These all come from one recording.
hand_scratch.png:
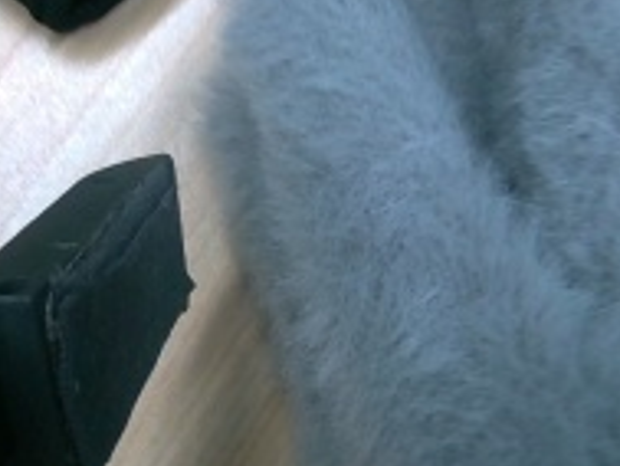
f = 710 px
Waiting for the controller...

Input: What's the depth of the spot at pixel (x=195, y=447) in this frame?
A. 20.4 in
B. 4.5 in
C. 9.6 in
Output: B.
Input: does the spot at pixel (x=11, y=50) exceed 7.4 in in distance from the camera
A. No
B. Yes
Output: A.
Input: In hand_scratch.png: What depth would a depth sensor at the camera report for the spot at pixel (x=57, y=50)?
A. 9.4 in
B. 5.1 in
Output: B.
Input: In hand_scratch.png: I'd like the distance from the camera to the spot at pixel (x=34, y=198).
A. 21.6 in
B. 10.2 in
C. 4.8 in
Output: C.
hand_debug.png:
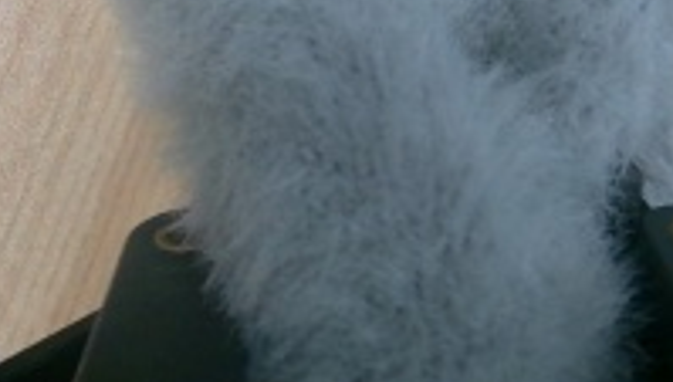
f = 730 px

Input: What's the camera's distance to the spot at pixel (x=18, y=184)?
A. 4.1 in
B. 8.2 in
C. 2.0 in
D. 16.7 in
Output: A.
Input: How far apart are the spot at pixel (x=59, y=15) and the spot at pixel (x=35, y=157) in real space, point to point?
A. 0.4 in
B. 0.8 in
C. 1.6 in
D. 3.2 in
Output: B.
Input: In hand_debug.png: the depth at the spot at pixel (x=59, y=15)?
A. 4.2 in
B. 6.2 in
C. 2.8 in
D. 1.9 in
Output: A.
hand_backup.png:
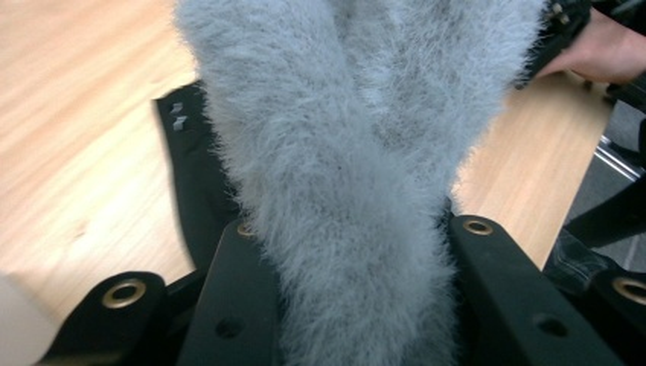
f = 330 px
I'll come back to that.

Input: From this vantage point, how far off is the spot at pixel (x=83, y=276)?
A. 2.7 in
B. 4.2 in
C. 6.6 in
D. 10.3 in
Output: D.
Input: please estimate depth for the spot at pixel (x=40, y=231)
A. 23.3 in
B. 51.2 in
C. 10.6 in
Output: C.
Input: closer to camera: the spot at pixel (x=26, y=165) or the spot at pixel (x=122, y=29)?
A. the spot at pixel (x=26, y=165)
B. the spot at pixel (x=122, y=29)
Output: A.
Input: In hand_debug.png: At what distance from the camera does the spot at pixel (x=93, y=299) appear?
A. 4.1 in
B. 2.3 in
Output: A.
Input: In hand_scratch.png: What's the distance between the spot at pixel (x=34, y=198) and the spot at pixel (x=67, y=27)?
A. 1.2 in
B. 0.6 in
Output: A.
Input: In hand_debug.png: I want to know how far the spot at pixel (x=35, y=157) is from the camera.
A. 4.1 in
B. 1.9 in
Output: A.
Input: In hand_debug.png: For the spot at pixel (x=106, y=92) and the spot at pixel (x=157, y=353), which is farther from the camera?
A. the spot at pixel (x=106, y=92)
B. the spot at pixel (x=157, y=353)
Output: A.
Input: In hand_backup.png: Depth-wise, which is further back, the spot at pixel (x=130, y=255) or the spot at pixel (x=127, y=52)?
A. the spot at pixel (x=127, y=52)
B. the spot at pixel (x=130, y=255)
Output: A.
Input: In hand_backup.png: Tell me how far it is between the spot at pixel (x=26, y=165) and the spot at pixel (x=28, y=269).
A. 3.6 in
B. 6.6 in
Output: A.
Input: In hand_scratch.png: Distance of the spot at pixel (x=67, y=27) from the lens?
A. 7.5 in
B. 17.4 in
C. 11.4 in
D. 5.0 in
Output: D.
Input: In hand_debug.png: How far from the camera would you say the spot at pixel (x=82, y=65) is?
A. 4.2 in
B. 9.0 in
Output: A.
